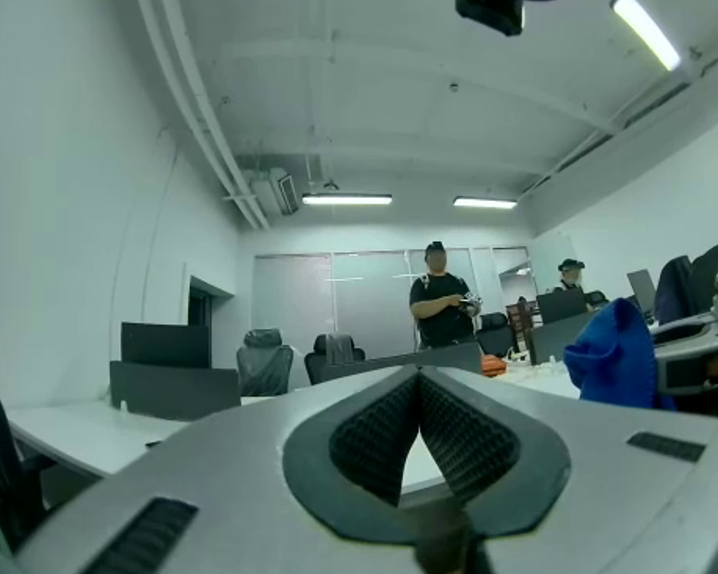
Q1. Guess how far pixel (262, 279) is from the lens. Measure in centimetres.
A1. That's 346.5 centimetres.

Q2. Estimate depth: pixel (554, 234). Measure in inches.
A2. About 130.6 inches.

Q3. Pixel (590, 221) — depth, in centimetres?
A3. I'd estimate 255.3 centimetres.

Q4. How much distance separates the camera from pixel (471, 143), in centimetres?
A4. It's about 272.0 centimetres away.

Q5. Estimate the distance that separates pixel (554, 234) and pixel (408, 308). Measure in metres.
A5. Roughly 3.076 metres in a straight line.

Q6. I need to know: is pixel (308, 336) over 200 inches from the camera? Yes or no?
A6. no

